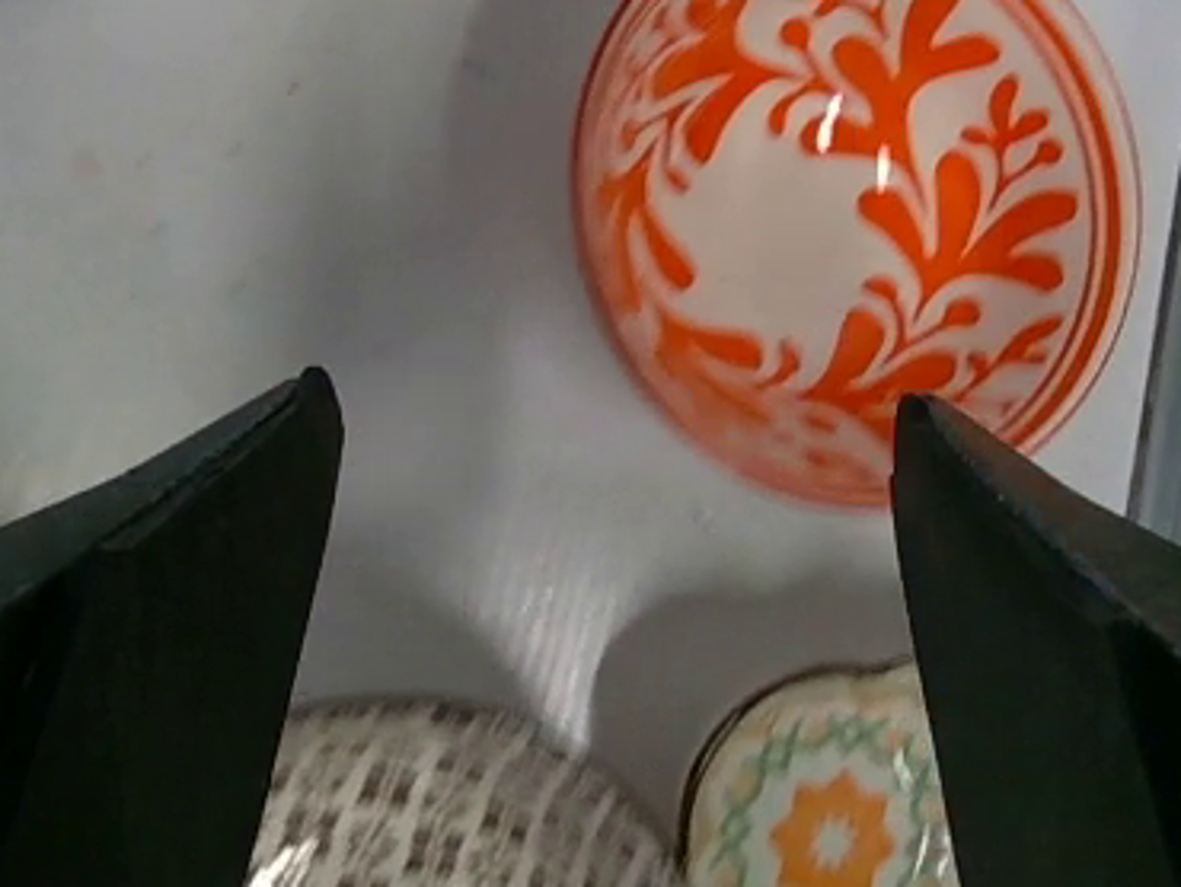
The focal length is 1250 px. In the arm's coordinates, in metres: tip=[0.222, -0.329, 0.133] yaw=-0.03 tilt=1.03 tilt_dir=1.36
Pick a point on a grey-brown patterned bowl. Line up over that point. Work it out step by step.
Grey-brown patterned bowl: at (451, 875)
Spot straight below the gripper: (478, 420)
Error right in the picture ≈ -0.009 m
Error up in the picture ≈ -0.075 m
Picture right, in the arm's axes = (cos(yaw), sin(yaw)) = (cos(-0.03), sin(-0.03)) = (1.000, -0.030)
Picture up, in the arm's axes = (-sin(yaw), cos(yaw)) = (0.030, 1.000)
Move = error right × picture right + error up × picture up = -0.009 × (1.000, -0.030) + (-0.075) × (0.030, 1.000) = (-0.011, -0.075) m
Goal = tip + move = (0.222, -0.329) + (-0.011, -0.075) = (0.211, -0.404) m
Length of the move = √((-0.011)² + (-0.075)²) = 0.076 m
Already lined up (within 0.02 m)? 0.076 ≥ 0.02, so no
